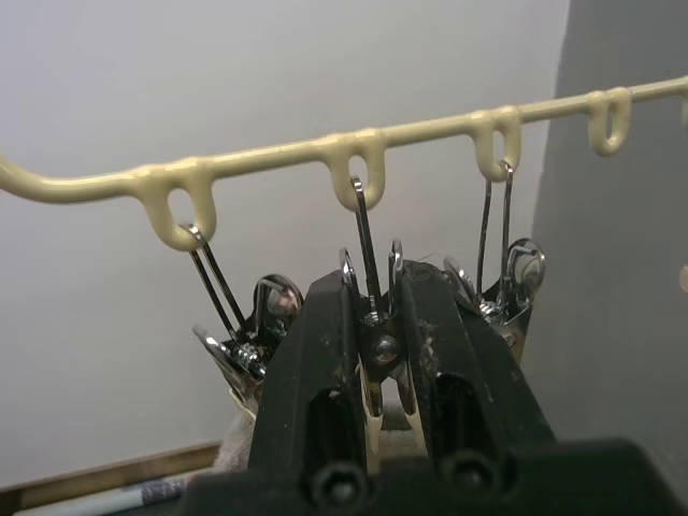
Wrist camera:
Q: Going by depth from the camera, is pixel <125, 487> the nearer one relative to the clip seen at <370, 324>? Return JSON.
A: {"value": false}
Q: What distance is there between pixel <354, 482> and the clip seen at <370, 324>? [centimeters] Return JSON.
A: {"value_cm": 4.5}
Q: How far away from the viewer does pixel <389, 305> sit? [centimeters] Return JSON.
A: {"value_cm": 9.9}
